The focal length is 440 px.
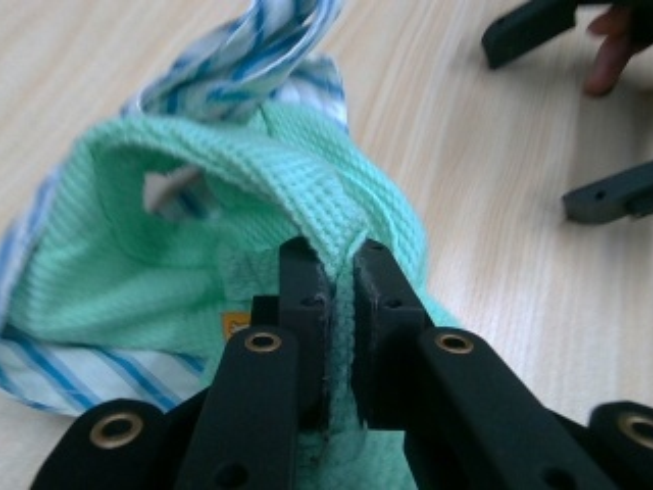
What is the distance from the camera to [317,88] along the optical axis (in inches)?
6.72

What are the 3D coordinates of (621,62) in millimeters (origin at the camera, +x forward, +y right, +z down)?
(228, 144, -90)

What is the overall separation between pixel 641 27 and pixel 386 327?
214 mm

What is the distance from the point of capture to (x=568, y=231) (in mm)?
189

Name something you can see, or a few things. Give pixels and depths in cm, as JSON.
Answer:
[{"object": "green cloth", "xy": [166, 266], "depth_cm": 12.5}]

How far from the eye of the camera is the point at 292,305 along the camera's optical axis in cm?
8.0

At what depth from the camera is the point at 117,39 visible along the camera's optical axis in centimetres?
18.9

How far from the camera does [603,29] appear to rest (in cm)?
21.4

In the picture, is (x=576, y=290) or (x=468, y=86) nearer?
(x=576, y=290)

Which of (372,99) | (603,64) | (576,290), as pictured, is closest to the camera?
(576,290)

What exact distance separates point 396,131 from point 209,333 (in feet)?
0.407

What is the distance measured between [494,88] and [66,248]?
0.206 meters

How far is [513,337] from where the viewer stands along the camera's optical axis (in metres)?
0.159

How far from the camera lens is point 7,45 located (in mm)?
174

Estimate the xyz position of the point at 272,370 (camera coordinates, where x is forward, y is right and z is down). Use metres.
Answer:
(0.064, -0.008, 0.018)

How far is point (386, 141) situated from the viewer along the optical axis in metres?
0.193

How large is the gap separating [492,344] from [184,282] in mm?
105

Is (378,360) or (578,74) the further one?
(578,74)
